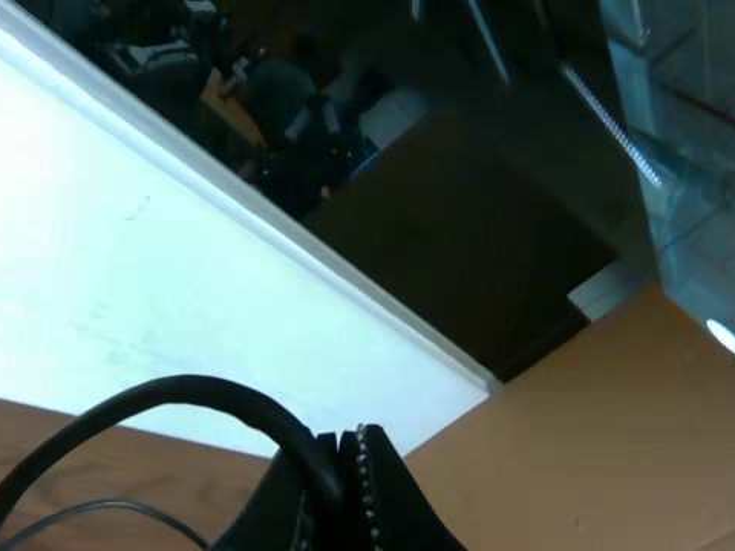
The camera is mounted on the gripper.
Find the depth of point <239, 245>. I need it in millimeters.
552 mm
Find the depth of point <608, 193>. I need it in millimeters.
1022 mm
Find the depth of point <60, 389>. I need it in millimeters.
584 mm
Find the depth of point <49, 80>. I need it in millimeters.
367 mm
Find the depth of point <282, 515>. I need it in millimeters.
60 mm
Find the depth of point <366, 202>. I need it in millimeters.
765 mm
